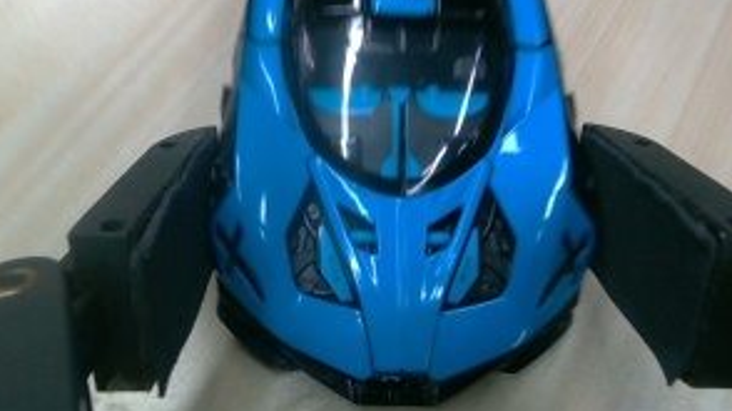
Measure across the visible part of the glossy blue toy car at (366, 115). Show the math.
True span ≈ 6.2 cm
Edge pixels: (225, 115), (566, 115)
Apparent span = 566 − 225 = 341 px
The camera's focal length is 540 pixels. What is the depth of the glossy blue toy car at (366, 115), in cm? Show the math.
Depth = focal length × true span / apparent span = 540 × 6.2 / 341 = 9.8 cm
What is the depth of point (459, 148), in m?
0.097
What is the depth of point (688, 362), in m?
0.066
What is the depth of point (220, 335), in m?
0.105
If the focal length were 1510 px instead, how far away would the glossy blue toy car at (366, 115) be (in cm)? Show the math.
Depth = focal length × true span / apparent span = 1510 × 6.2 / 341 = 27.5 cm
